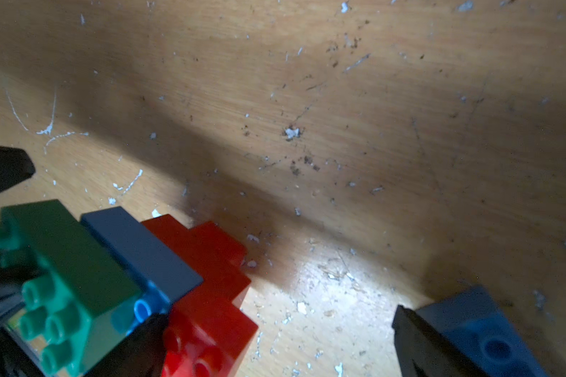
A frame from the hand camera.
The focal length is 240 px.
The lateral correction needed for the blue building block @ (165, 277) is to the left.
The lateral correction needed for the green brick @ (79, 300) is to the left.
